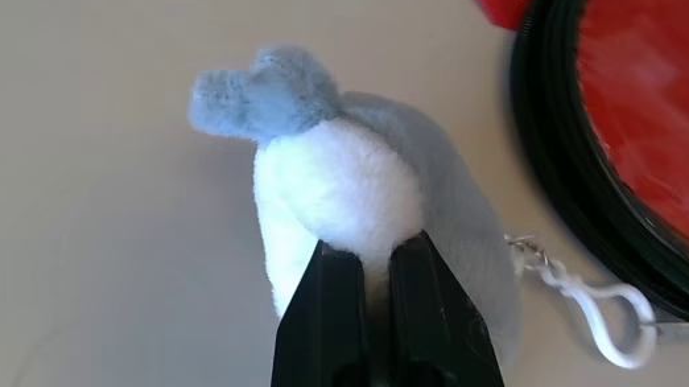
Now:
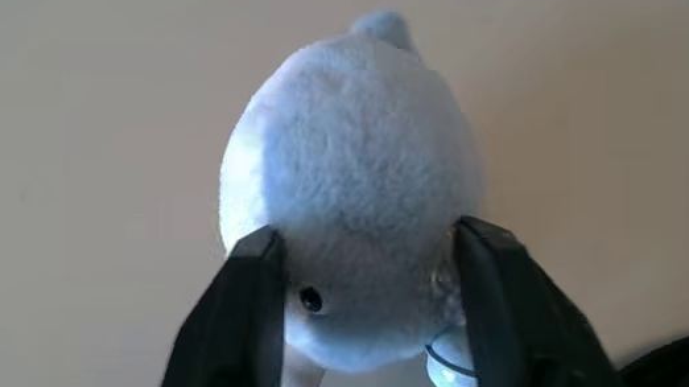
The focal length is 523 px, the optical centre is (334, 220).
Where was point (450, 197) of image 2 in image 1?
moved
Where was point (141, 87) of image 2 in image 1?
out of view
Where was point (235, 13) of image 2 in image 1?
out of view
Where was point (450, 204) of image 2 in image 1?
moved
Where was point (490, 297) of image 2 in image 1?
on the gripper
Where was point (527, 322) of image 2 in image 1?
on the gripper
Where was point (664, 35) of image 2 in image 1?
out of view
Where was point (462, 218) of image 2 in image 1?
on the gripper
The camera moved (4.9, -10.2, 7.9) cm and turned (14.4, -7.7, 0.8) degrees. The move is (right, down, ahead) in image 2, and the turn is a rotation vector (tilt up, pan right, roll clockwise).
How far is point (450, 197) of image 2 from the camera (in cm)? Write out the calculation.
Same point in image 1: it moved, so can't triangulate
Estimated depth ≈ 11.5 cm
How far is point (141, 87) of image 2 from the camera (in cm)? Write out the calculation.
Same point in image 1: out of view, so can't triangulate
Estimated depth ≈ 20.8 cm
